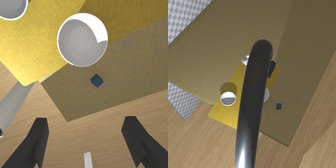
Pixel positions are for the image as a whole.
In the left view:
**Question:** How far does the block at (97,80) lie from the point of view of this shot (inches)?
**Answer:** 12.7 in

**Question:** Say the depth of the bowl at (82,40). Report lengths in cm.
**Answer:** 28.2 cm

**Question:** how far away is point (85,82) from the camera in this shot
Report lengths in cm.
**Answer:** 35.2 cm

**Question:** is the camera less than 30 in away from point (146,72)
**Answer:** yes

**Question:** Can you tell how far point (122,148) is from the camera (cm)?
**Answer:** 223.7 cm

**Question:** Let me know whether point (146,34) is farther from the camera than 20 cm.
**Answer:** yes

